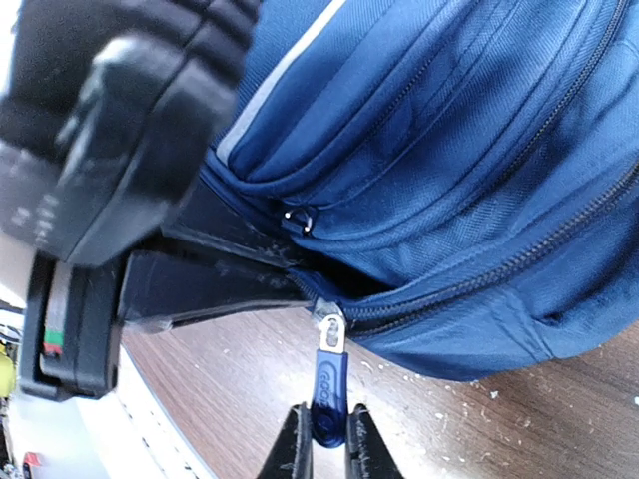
### Gripper pointing at the bag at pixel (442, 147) with under 4 cm of offset from its axis? Yes or no?
no

